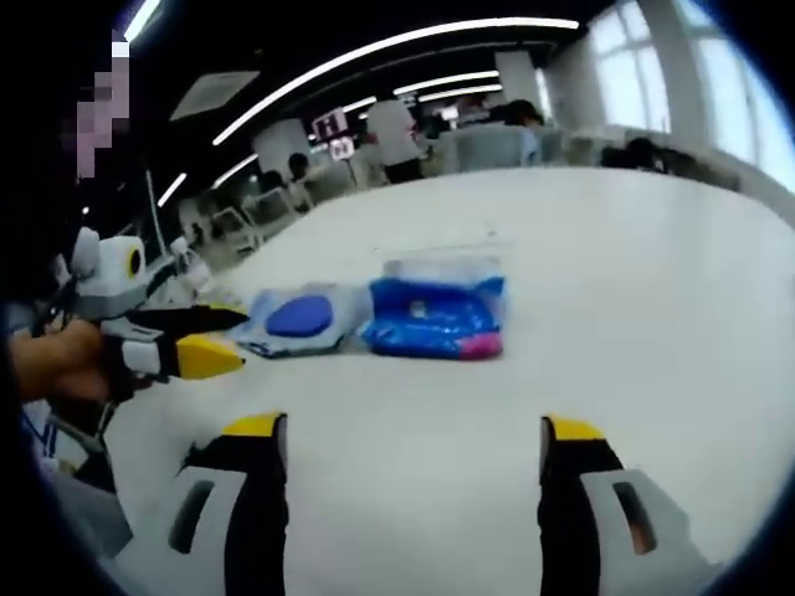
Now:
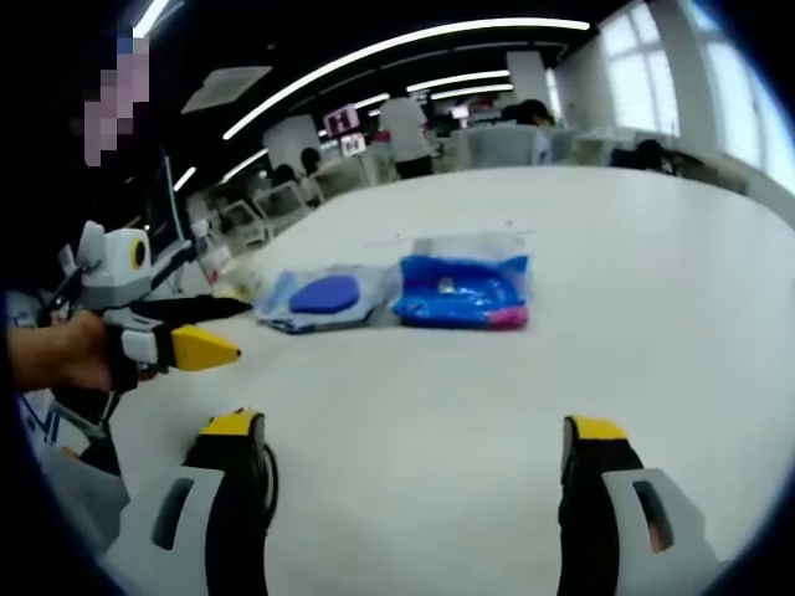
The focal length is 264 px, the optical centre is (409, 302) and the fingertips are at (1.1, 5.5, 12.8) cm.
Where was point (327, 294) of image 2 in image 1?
[300, 317]
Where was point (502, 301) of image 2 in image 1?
[476, 326]
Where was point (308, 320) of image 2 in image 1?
[282, 344]
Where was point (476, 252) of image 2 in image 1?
[449, 274]
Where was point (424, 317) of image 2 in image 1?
[394, 344]
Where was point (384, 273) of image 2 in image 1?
[357, 294]
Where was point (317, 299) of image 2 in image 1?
[290, 322]
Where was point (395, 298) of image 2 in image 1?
[366, 323]
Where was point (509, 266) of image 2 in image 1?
[484, 288]
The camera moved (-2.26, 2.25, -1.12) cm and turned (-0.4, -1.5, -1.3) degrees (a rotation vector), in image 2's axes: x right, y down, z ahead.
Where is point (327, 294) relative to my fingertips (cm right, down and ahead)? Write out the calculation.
In image 1: (300, 317)
Lens distortion: too large to triangulate
Depth by eye ≈ 32.9 cm
Right of the camera ≈ -10.6 cm
Down from the camera ≈ -0.9 cm
Offset = (right, down, depth) − fingertips = (-10.6, -0.9, 32.9) − (1.1, 5.5, 12.8) = (-11.7, -6.4, 20.1) cm
Between the fingers? no
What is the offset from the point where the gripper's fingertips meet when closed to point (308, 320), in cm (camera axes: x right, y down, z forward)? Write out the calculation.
In image 1: (282, 344)
Lens distortion: too large to triangulate
Depth by eye ≈ 30.3 cm
Right of the camera ≈ -12.2 cm
Down from the camera ≈ 2.3 cm
Offset = (right, down, depth) − fingertips = (-12.2, 2.3, 30.3) − (1.1, 5.5, 12.8) = (-13.3, -3.2, 17.5) cm
Between the fingers? no
